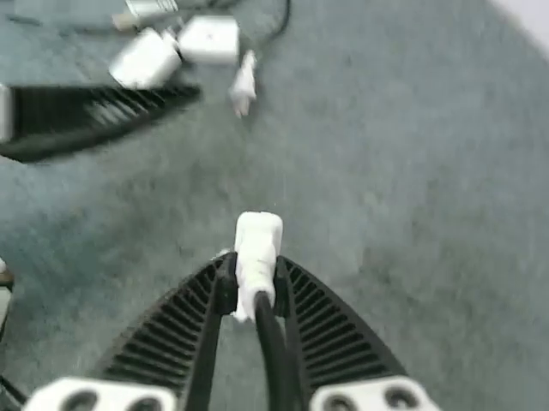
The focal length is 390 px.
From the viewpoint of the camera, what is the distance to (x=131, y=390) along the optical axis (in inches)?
2.78

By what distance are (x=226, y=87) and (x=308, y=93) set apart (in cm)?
7.1

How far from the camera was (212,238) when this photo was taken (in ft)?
0.997

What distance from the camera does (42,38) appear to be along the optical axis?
31.1 cm

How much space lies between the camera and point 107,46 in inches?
12.51

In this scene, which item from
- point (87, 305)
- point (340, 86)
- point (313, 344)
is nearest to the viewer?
point (313, 344)

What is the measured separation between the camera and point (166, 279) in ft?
0.965

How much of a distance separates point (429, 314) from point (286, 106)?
213 mm

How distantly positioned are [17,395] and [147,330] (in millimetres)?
255

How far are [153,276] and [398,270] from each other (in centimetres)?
19.7

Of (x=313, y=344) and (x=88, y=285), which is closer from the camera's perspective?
(x=313, y=344)

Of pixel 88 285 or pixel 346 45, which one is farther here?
pixel 346 45

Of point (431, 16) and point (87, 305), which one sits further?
point (431, 16)

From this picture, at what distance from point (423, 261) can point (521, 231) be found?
0.099 meters

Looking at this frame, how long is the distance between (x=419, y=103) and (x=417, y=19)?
3.62 inches

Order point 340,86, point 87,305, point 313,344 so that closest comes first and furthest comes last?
point 313,344, point 87,305, point 340,86

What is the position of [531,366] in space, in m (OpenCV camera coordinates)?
(0.212, 0.138, 0.330)

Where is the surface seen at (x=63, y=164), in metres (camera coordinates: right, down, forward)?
(-0.166, -0.031, 0.296)

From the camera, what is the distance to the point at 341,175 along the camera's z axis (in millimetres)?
329

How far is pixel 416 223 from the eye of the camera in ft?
1.090

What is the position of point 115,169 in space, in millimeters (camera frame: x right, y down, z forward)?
(-130, -28, 301)

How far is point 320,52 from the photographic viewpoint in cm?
35.0

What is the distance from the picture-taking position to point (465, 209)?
34.2cm
